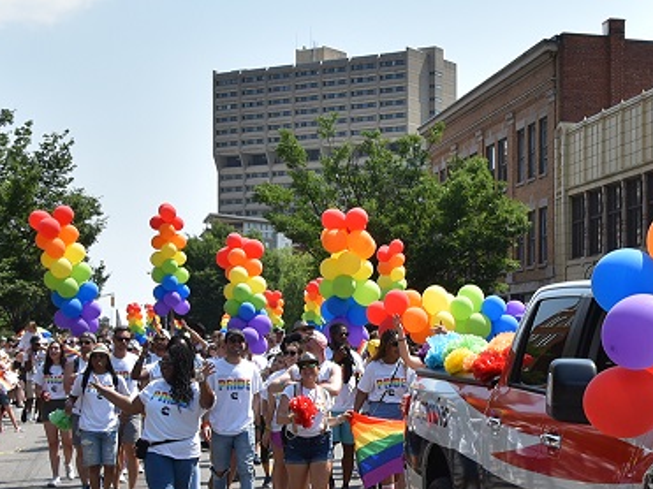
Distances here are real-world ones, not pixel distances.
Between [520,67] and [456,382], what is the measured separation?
40.8 metres

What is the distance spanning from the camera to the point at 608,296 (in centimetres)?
632

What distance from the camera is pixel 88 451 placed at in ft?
47.2

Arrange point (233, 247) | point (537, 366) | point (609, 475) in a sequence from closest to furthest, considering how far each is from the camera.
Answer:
point (609, 475)
point (537, 366)
point (233, 247)

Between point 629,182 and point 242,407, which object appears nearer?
point 242,407

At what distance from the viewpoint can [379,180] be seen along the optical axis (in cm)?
4207

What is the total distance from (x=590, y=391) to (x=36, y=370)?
76.8 ft

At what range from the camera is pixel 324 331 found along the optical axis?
23.8 meters

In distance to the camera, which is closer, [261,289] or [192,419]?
[192,419]

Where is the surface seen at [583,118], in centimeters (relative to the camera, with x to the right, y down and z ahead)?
(875, -428, 4565)

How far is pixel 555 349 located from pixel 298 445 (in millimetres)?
4371

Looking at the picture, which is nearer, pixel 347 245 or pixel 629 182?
pixel 347 245

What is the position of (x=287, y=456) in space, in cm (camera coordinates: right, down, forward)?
(-32, 179, 1135)

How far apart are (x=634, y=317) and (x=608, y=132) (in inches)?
1438

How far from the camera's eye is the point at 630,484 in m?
5.64

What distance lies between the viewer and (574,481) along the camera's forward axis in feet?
20.9

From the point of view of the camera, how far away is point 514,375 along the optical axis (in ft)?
25.7

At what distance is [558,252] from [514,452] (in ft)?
128

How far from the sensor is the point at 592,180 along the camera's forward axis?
42.5 meters

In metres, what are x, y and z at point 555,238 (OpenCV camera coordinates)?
(7.89, -0.21, 46.21)

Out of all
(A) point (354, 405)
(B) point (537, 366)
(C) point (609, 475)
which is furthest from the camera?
(A) point (354, 405)

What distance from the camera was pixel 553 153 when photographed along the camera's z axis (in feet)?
152

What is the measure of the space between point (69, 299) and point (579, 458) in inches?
518
